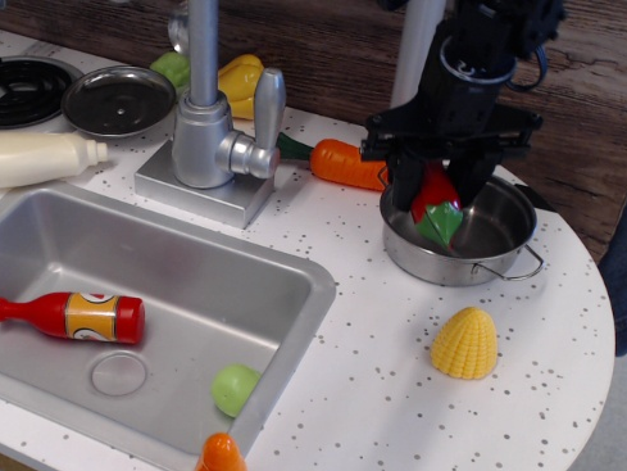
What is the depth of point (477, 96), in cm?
42.0
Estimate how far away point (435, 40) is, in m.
0.437
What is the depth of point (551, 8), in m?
0.376
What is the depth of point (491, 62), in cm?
39.4
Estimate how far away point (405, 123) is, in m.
0.447
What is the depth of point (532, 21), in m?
0.367
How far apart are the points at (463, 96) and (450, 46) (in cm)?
2.8
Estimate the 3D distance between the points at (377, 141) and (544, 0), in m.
0.125
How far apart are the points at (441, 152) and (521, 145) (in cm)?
4.8
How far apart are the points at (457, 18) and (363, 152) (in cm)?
9.0
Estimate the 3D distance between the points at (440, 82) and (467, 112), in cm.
2.2
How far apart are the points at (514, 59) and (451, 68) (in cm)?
3.6
